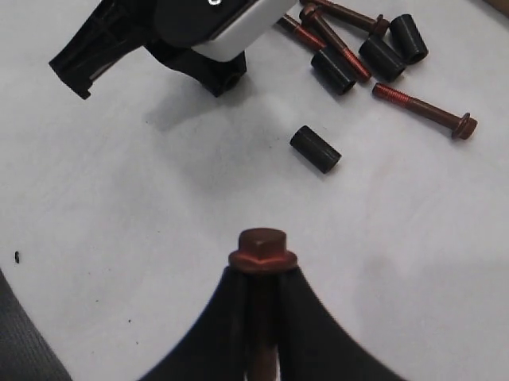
How wide does the copper-coloured bolt at (263, 248) measure?
=> 16 mm
How wide is the loose sleeve at (315, 148) from the gripper's point of view?
=> 17 mm
Next: overall length of the loose sleeve at (315, 148).
[A] 35 mm [B] 22 mm
=> [A]
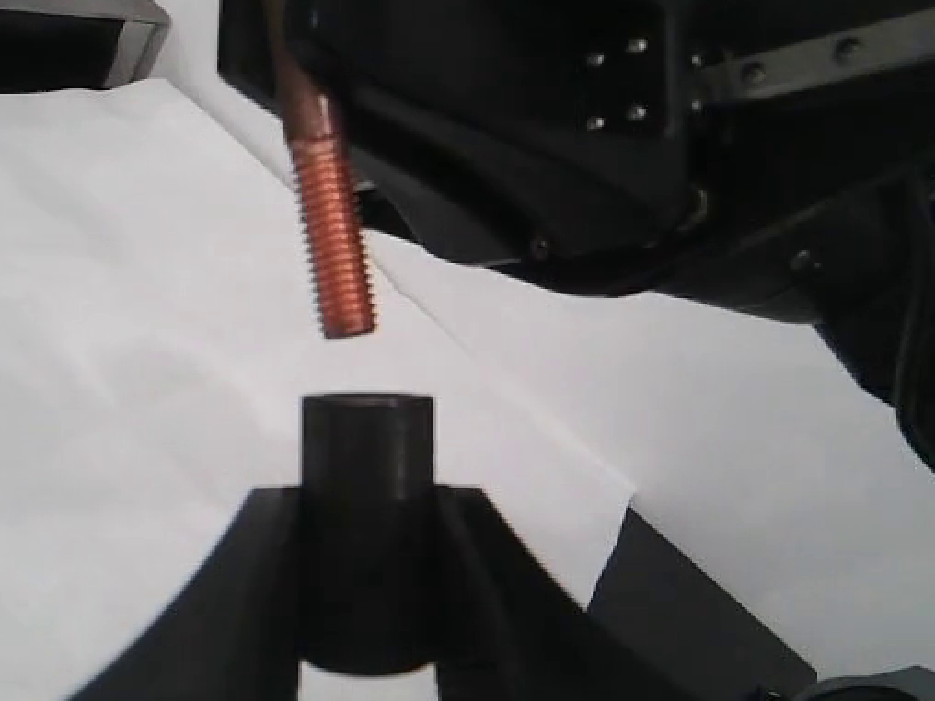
How wide does the black sleeve at (367, 462) measure?
=> 15 mm
Next: overall length of the black sleeve at (367, 462).
[A] 32 mm [B] 16 mm
=> [A]
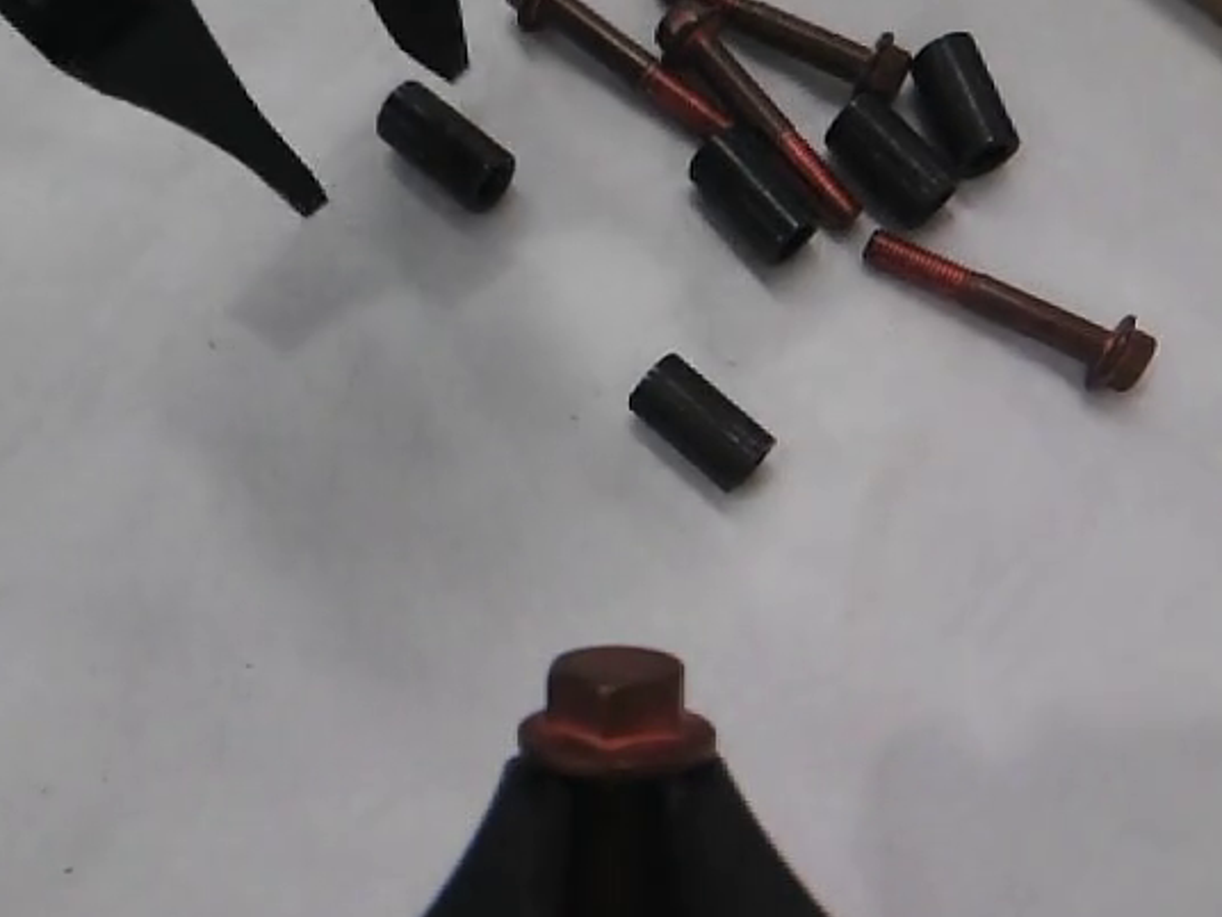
How wide does the lone sleeve at (445, 144) measure?
[A] 34 mm [B] 17 mm
=> [B]
Next: overall length of the lone sleeve at (445, 144).
[A] 37 mm [B] 175 mm [C] 17 mm [D] 81 mm
=> [A]
